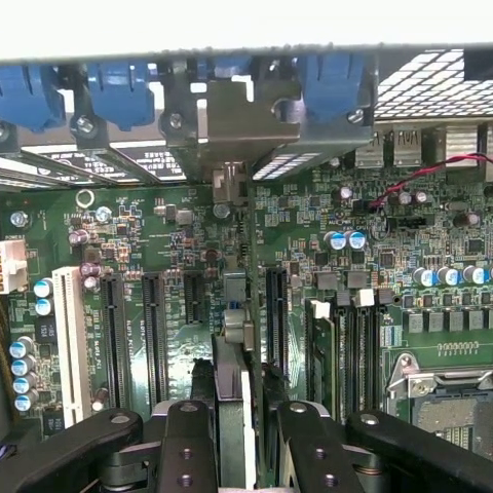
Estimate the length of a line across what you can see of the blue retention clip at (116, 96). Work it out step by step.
Physical size ≈ 1.2 cm
Opposite edges: (92, 99), (152, 92)
Apparent size = √((152 - 92)² + (99 - 92)²) = 60 px
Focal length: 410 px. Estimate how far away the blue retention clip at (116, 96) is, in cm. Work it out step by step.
Distance = focal length × physical size / apparent size = 410 × 1.2 / 60 = 8.2 cm
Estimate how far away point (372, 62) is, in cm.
8.7
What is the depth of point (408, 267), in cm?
20.6
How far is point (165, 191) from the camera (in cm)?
20.0
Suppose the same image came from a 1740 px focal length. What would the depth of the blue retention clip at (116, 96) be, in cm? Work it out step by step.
Distance = focal length × physical size / apparent size = 1740 × 1.2 / 60 = 34.8 cm
